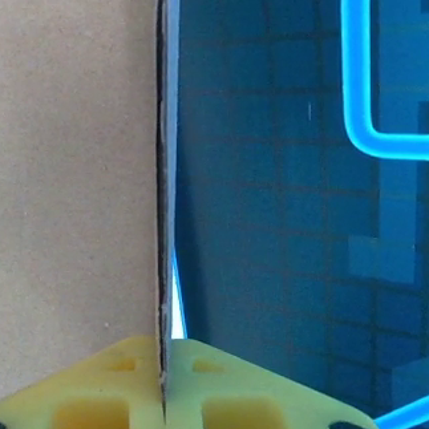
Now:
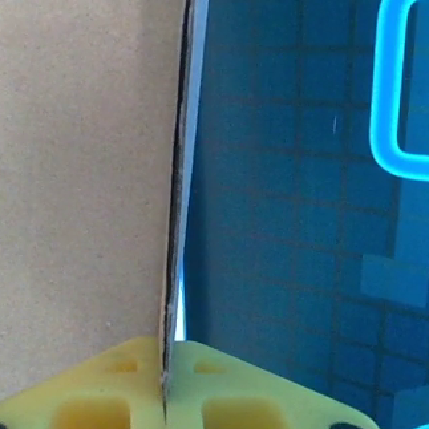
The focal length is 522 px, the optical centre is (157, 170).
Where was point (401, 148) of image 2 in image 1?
[376, 128]
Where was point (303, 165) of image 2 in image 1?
[283, 152]
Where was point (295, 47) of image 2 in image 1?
[264, 37]
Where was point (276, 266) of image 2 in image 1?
[267, 253]
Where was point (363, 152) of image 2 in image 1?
[339, 135]
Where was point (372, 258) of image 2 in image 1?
[358, 238]
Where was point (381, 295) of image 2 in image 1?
[370, 274]
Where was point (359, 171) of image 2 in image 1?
[337, 155]
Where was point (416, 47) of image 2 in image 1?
[381, 27]
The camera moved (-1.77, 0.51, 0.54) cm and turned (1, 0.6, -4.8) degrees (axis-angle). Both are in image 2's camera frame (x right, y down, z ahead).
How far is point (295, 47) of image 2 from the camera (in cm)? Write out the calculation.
In image 1: (264, 37)
Lens distortion: small
With the camera's turn undone = (264, 37) rotated by (-1, -0.6, 4.8) degrees = (268, 56)
Disparity in x = 268 − 295 = -27 px
Pixels from centre = 268 − 157 = 111 px
Depth = (focal length × move right − pixels from centre × move ahead) ÷ disparity = (522 × (-1.77) − 111 × 0.54) ÷ (-27) = (-923.94 − 59.94) ÷ (-27) = -983.88 ÷ (-27) = 36.4 cm
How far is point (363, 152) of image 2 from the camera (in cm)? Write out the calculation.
In image 1: (339, 135)
Lens distortion: small
With the camera's turn undone = (339, 135) rotated by (-1, -0.6, 4.8) degrees = (335, 159)
Disparity in x = 335 − 363 = -28 px
Pixels from centre = 335 − 157 = 178 px
Depth = (focal length × move right − pixels from centre × move ahead) ÷ disparity = (522 × (-1.77) − 178 × 0.54) ÷ (-28) = (-923.94 − 96.12) ÷ (-28) = -1020.06 ÷ (-28) = 36.4 cm
